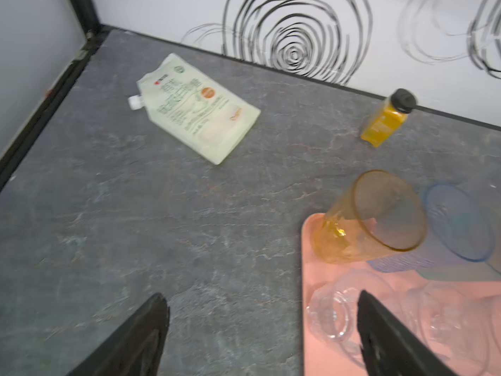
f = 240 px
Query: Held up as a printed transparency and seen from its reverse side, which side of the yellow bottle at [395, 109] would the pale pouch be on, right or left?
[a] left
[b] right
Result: [b]
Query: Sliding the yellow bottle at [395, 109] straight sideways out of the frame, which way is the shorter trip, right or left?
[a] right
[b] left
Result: [a]
